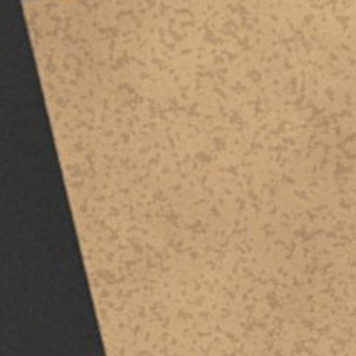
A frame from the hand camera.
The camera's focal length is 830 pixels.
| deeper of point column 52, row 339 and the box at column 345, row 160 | point column 52, row 339 |
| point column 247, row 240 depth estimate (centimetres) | 23.0 |
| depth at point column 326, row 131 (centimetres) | 21.9 |
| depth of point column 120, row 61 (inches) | 8.7 |
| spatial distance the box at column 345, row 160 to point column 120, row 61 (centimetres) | 6.5 |
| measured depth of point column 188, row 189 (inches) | 9.0 |
